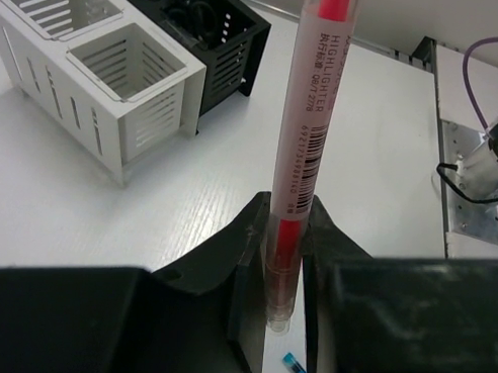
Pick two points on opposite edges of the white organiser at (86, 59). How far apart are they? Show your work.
Real span ≈ 14.5 cm
Edge pixels: (45, 108), (137, 11)
Span in pixels = sqrt((137 - 45)^2 + (108 - 11)^2) = 134 px
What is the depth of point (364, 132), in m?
0.589
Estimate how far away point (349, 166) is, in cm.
54.5
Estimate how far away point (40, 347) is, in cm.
3.1
